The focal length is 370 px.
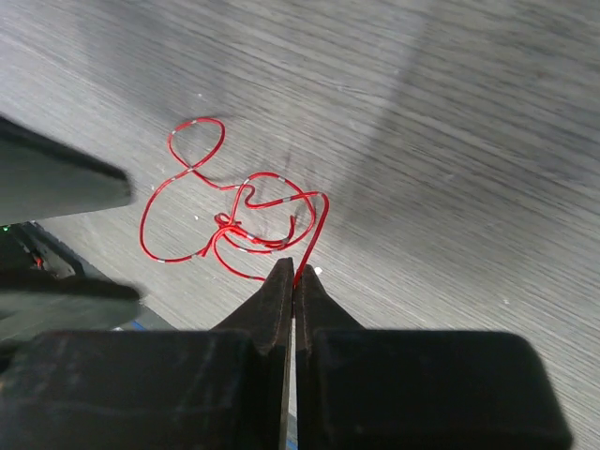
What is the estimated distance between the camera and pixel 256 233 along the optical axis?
190 millimetres

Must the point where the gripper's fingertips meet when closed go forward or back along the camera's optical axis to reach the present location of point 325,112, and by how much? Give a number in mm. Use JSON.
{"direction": "back", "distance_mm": 22}

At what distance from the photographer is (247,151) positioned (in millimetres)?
160

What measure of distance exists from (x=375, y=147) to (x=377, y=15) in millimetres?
40

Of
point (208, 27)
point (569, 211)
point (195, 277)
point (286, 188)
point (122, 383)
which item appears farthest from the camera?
point (195, 277)

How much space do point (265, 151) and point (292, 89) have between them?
0.031m

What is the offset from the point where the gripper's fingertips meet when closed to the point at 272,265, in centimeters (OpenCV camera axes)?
(-1.3, 0.4, 4.9)

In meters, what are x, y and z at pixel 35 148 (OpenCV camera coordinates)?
(-0.092, -0.026, 0.125)

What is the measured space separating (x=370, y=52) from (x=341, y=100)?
0.018 metres

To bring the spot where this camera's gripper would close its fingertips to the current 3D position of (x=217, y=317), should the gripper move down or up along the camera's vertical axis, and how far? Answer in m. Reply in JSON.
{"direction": "down", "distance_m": 0.052}

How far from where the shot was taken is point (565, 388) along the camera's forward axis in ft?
0.459

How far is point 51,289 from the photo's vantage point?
0.320 ft

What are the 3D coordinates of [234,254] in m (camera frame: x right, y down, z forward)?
(-0.039, 0.017, 0.213)

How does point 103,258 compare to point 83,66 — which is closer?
point 83,66

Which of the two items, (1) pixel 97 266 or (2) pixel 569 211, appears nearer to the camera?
(2) pixel 569 211

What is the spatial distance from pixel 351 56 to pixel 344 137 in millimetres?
27

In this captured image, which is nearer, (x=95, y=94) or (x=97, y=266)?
(x=95, y=94)

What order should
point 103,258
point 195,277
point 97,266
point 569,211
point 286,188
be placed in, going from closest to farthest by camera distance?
point 569,211 < point 286,188 < point 195,277 < point 103,258 < point 97,266

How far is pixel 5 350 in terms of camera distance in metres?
0.106

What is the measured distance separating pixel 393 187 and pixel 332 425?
108 mm

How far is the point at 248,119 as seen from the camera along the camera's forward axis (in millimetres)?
149

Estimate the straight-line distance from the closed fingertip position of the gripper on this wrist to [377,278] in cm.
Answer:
3.8

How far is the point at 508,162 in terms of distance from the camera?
0.105 metres

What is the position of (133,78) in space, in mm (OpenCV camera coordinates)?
(-79, -69, 172)

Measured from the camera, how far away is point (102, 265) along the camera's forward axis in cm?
35.7

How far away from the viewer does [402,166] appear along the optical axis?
124 mm
